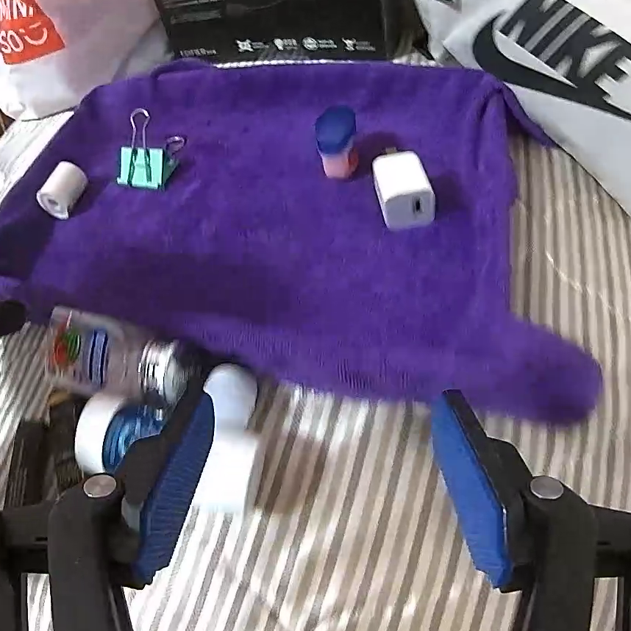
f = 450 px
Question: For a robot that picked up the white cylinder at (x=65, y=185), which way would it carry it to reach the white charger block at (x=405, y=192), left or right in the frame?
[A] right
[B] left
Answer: A

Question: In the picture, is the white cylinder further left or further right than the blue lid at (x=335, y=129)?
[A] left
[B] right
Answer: A

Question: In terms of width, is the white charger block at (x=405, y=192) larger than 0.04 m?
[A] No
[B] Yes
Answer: A

